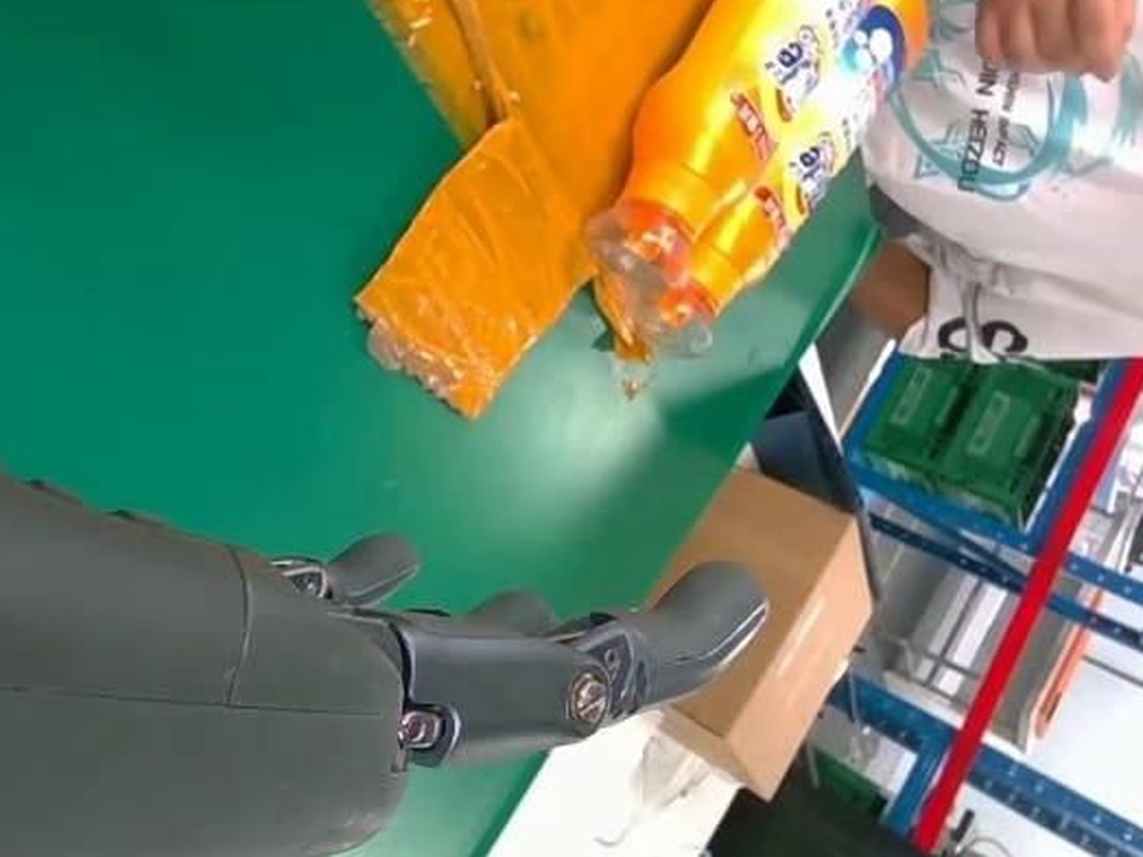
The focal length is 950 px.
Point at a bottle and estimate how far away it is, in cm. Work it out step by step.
Position in the image: (720, 112)
Opposite edges: (700, 29), (810, 97)
Apparent size = √((810 − 700)² + (97 − 29)²) = 129 px
Physical size ≈ 7.3 cm
Distance from the camera = focal length × physical size ÷ apparent size = 950 × 7.3 ÷ 129 = 53.8 cm
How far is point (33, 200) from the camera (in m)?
0.318
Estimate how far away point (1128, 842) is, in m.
1.972
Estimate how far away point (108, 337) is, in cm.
35.4
